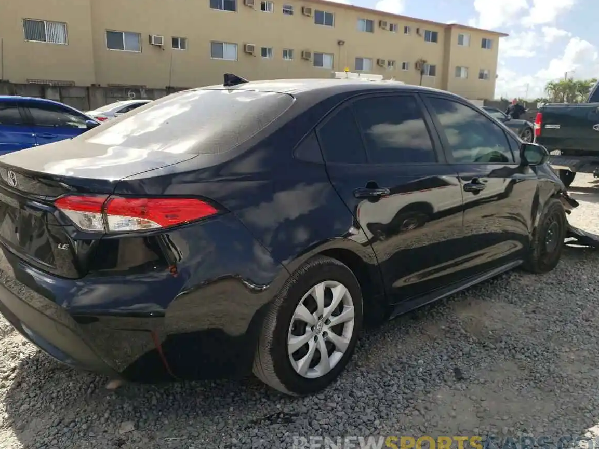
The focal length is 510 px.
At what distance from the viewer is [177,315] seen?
6.99ft

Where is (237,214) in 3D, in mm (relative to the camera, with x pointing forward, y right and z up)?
(2247, -277, 46)

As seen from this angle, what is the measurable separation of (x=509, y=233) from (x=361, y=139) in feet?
5.82

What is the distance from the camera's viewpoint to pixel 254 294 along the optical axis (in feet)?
7.54

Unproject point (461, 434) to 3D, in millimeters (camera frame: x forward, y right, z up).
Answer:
(2438, 781, -1017)

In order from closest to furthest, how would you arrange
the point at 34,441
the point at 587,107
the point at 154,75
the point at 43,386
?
the point at 34,441 < the point at 43,386 < the point at 587,107 < the point at 154,75

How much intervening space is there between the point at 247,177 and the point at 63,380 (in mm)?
1596

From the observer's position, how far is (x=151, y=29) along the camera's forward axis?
23108 millimetres

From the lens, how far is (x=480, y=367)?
3.03m

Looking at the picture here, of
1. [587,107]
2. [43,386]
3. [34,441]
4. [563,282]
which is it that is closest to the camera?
[34,441]

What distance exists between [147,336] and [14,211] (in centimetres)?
100

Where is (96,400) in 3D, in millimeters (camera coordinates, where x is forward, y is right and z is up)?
(2646, -1062, -924)

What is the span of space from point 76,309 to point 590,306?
3696mm

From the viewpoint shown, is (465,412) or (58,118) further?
(58,118)

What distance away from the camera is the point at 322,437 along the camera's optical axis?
2404 mm

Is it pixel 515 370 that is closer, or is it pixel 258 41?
pixel 515 370

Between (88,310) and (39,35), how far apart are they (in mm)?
22425

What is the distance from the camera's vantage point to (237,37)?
2567 centimetres

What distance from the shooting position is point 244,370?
7.98ft

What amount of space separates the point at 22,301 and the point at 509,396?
2537mm

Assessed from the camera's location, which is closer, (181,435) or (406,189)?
(181,435)

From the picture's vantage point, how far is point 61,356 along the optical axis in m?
2.29

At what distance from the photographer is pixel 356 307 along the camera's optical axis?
2814 mm
